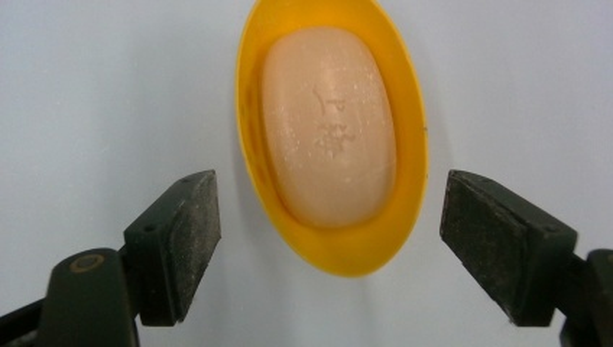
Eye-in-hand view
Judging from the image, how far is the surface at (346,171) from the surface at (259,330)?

about 10.3 cm

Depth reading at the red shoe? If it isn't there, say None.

None

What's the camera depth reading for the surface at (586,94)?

about 18.7 cm

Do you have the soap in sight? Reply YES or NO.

YES

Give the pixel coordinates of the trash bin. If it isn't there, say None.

None

